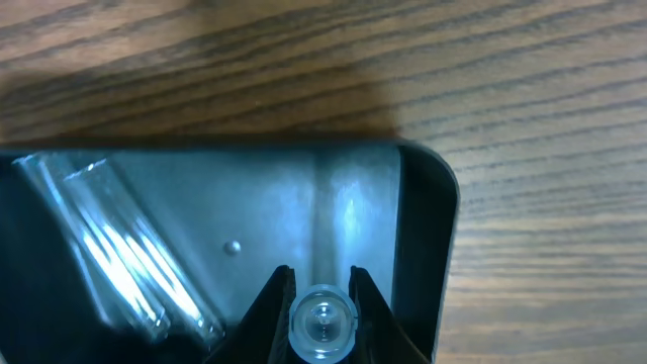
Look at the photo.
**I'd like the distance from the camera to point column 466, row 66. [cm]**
approx. 13.1 centimetres

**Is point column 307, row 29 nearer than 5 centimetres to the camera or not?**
no

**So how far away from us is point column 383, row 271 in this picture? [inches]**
approx. 6.5 inches

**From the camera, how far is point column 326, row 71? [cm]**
approx. 13.1 centimetres

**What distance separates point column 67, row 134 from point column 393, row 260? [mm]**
approx. 159 millimetres

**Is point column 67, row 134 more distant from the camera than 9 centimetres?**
yes

